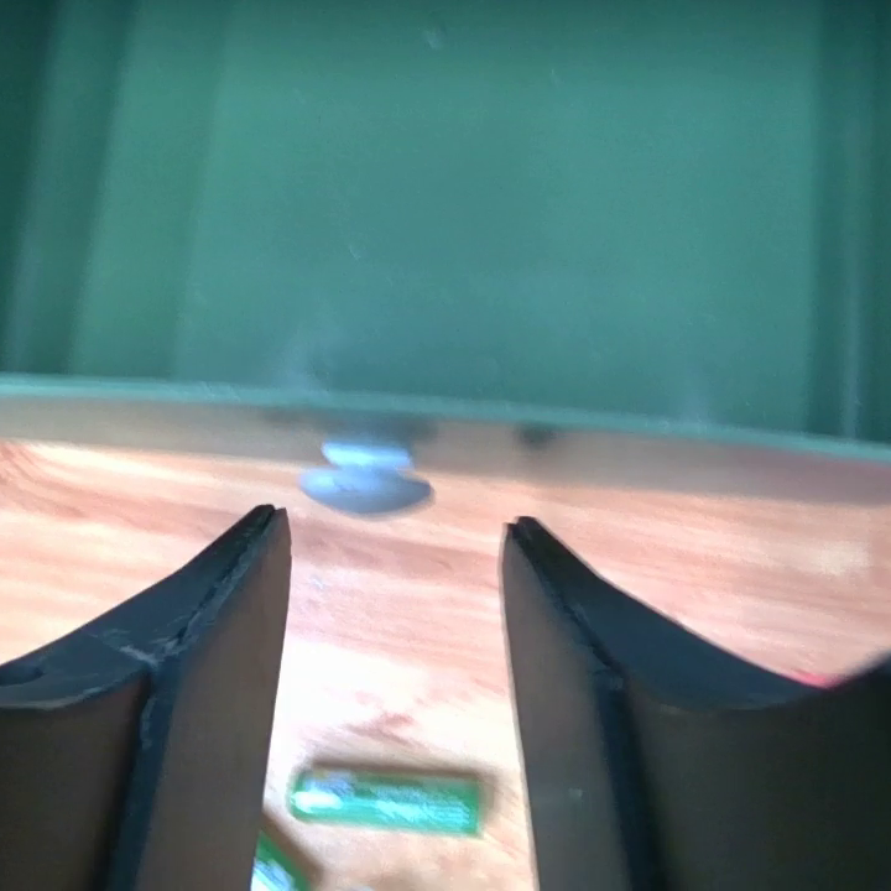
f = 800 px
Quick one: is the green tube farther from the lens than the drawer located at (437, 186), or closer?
farther
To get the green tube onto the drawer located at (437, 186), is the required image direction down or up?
up
